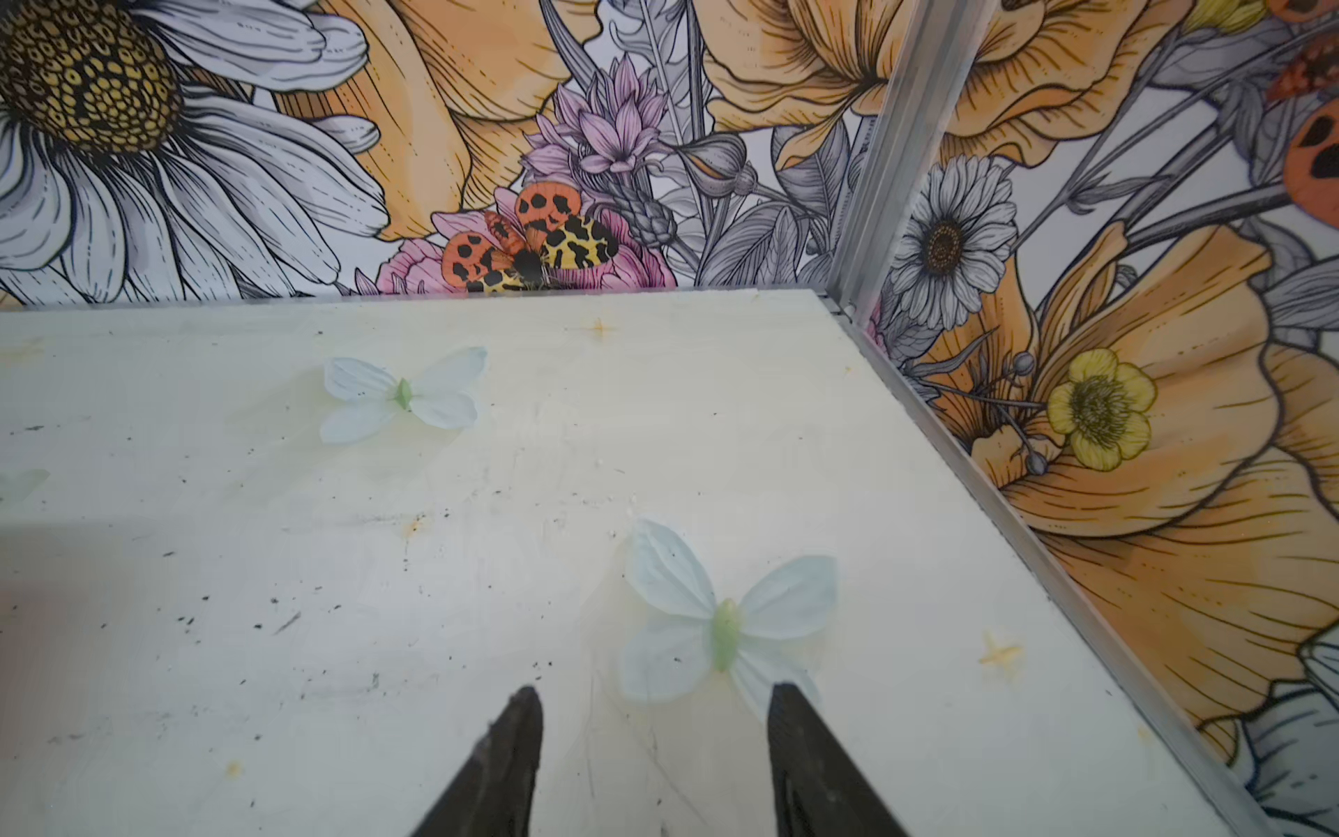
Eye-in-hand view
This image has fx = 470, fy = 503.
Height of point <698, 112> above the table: 11.8cm
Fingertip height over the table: 10.5cm
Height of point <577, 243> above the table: 2.1cm
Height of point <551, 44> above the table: 15.3cm
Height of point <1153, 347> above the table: 8.0cm
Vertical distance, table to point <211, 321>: 0.0cm
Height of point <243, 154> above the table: 8.6cm
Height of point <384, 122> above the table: 10.6cm
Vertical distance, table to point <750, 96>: 12.9cm
